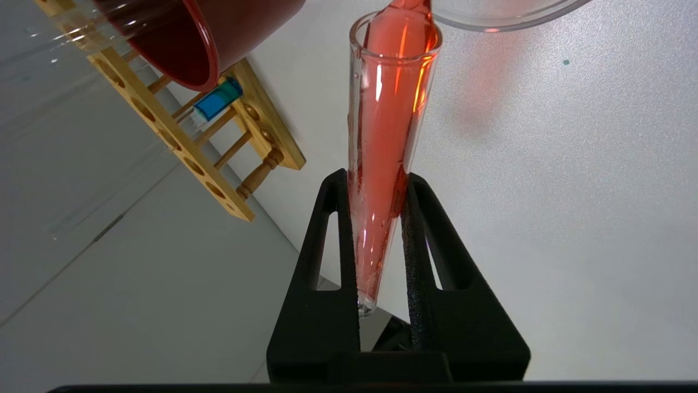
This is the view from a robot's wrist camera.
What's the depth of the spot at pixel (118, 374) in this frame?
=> 0.501 m
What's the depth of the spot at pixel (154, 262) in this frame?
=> 0.510 m
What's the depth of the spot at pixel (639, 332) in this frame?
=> 0.251 m
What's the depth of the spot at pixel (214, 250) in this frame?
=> 0.579 m
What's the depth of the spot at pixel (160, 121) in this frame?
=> 0.256 m
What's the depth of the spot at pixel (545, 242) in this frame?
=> 0.241 m
